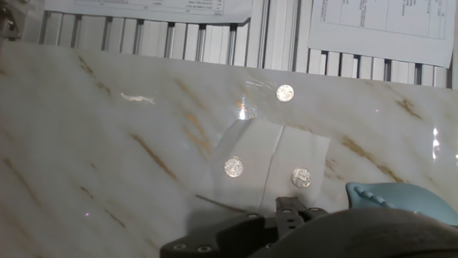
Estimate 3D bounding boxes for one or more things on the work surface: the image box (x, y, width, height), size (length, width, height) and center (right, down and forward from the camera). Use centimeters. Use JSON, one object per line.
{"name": "white paper piece", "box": [198, 118, 133, 94], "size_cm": [14.4, 11.2, 5.3], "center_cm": [4.6, 5.0, 42.4]}

